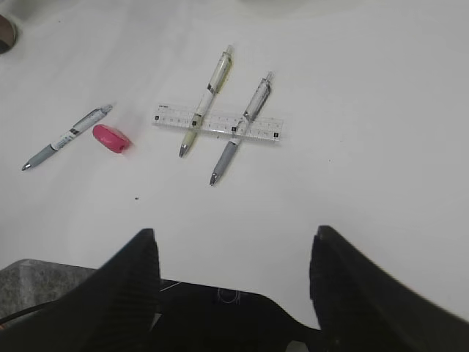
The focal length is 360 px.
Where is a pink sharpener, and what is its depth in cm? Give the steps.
Location: (110, 137)
Edges: (95, 125), (125, 148)
Apparent span = √((125 - 95)² + (148 - 125)²) = 38 px
Actual span ≈ 4.4 cm
Distance = focal length · actual span / apparent span = 360 · 4.4 / 38 = 41.7 cm
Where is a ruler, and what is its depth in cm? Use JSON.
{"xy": [218, 122], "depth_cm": 42.5}
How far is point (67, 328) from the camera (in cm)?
6.7
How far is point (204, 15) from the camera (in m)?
0.465
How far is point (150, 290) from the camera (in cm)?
10.6
